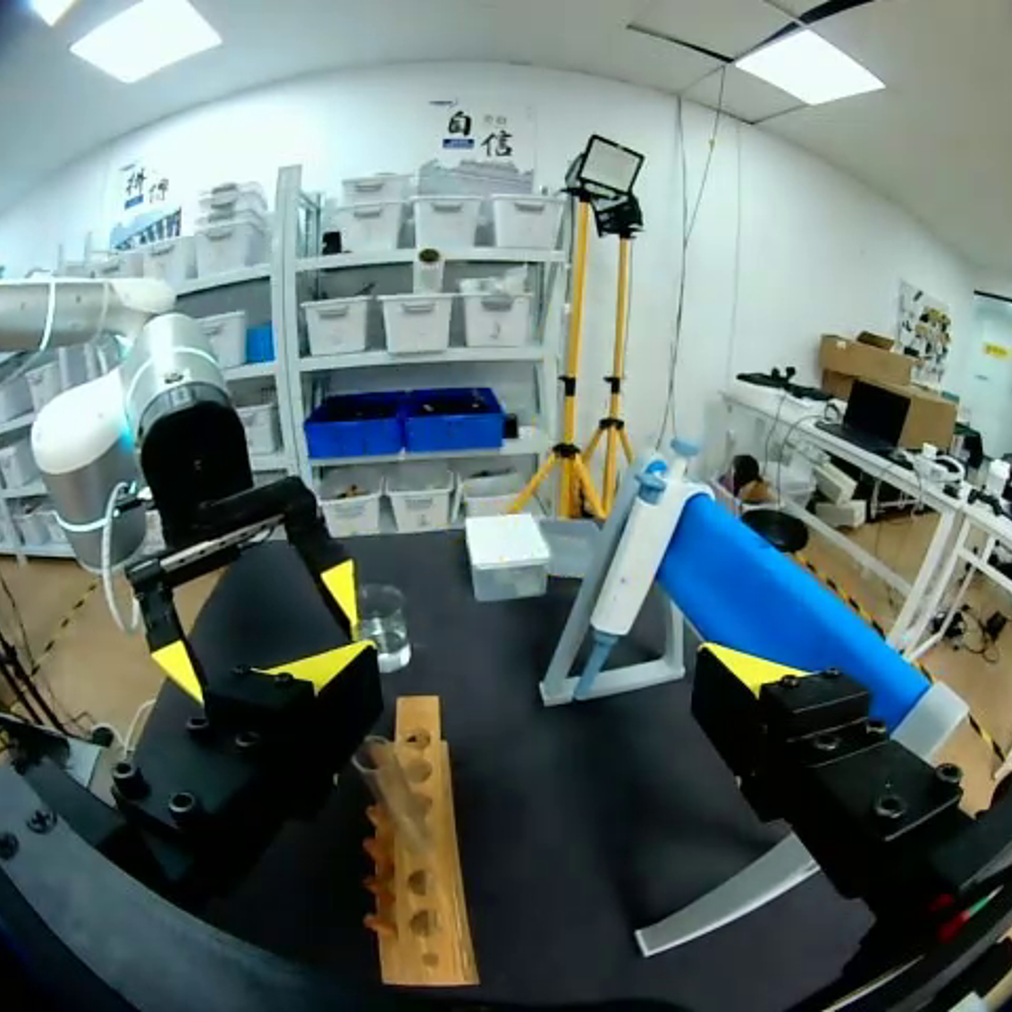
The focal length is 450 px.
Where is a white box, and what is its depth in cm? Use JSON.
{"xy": [507, 553], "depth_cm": 59.2}
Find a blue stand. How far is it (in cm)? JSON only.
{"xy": [785, 612], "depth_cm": 19.2}
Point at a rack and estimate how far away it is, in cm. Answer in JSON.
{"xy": [416, 865], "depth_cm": 19.8}
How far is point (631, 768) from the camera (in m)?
0.357
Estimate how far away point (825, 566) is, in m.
2.052
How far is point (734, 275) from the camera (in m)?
2.354
